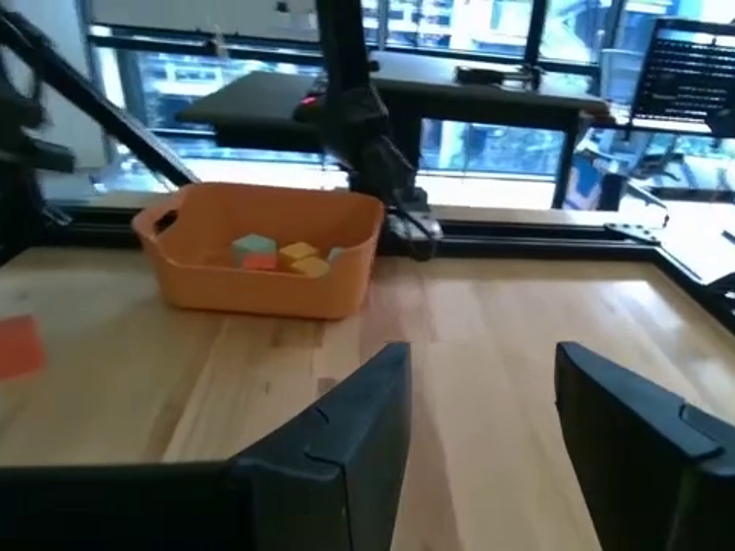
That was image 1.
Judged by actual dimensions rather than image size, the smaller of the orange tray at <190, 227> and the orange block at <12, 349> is the orange block.
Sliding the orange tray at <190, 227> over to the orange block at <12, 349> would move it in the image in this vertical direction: down.
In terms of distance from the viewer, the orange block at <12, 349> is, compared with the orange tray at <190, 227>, closer.
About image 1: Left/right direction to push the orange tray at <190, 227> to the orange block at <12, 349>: left.
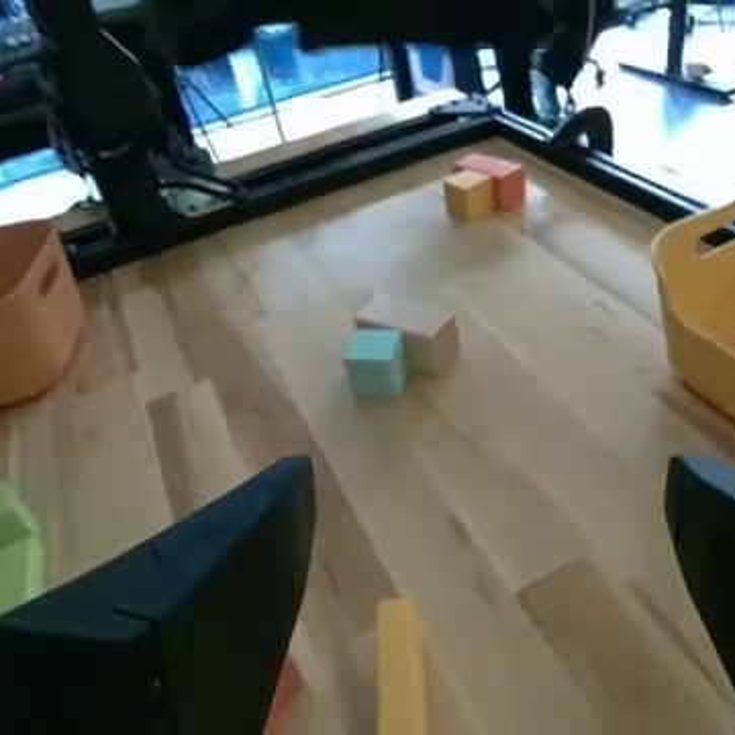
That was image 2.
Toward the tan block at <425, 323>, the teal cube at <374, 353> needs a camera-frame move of 0.030 m right, 0.019 m up and 0.017 m forward.
